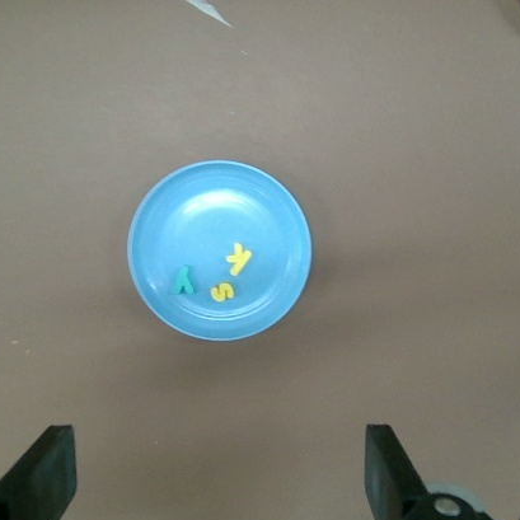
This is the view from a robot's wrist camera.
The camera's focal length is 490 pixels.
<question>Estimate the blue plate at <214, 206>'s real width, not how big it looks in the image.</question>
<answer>Looks like 198 millimeters.</answer>
